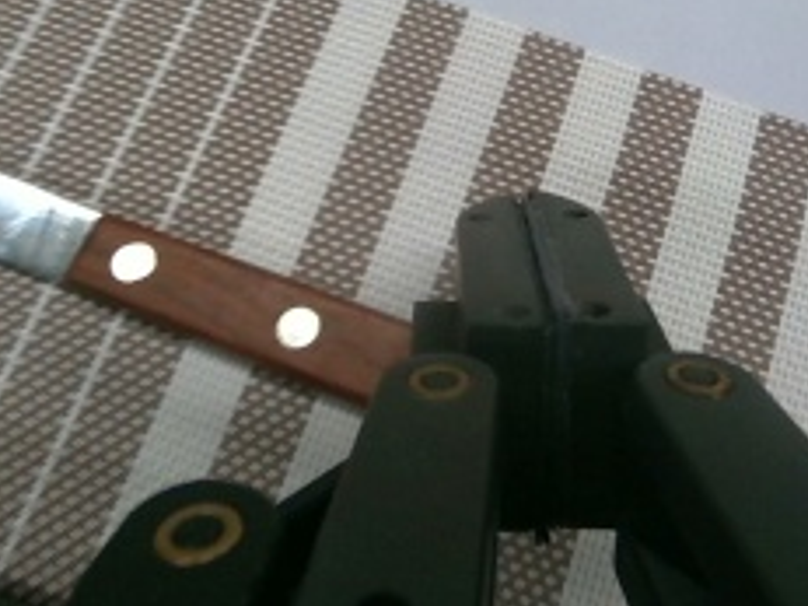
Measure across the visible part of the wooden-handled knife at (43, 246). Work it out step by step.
Actual size ≈ 1.3 cm
Edges: (33, 275), (62, 200)
Size in the image = √((62 − 33)² + (275 − 200)²) = 80 px
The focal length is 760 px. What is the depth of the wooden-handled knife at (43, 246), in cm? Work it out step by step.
Distance = focal length × actual size / size in the image = 760 × 1.3 / 80 = 12.3 cm
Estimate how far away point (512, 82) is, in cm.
13.6
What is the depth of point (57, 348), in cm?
11.9
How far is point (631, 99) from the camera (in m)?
0.137
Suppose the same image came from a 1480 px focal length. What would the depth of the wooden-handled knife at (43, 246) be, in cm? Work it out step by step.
Distance = focal length × actual size / size in the image = 1480 × 1.3 / 80 = 24.1 cm
